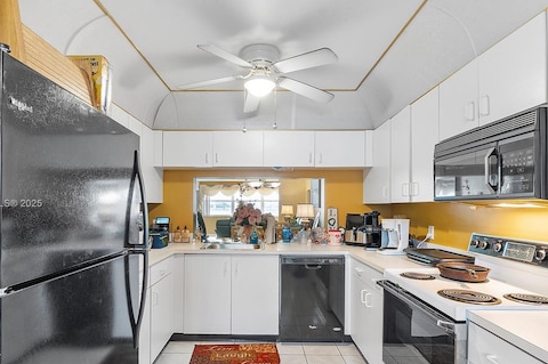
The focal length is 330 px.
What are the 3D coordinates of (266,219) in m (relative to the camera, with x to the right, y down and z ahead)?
(-0.09, 0.42, 3.59)

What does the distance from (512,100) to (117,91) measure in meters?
2.55

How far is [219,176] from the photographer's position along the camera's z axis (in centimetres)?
384

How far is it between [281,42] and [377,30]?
628 millimetres

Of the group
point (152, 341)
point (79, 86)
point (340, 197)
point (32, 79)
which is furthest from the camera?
point (340, 197)

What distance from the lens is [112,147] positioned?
1220mm

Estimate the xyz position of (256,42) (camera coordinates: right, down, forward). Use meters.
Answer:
(-0.13, -0.95, 2.36)

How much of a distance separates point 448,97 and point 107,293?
2.17 m

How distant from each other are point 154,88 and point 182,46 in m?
0.75

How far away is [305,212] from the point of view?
3817mm

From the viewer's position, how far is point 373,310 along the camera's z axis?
240 centimetres

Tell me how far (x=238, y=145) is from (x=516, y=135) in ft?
7.99

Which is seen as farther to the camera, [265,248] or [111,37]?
[265,248]

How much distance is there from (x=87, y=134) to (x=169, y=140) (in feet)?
8.15

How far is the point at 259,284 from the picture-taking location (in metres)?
3.06

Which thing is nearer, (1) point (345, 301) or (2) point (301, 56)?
(2) point (301, 56)

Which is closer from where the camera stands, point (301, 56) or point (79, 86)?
point (79, 86)

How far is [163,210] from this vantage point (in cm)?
378

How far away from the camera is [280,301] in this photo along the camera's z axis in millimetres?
3049

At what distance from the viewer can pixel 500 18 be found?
5.73 ft

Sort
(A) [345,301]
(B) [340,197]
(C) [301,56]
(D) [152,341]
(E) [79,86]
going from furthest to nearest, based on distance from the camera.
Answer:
(B) [340,197]
(A) [345,301]
(D) [152,341]
(C) [301,56]
(E) [79,86]

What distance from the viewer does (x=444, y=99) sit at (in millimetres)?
2206

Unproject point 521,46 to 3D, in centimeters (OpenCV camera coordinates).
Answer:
(110, -60, 157)
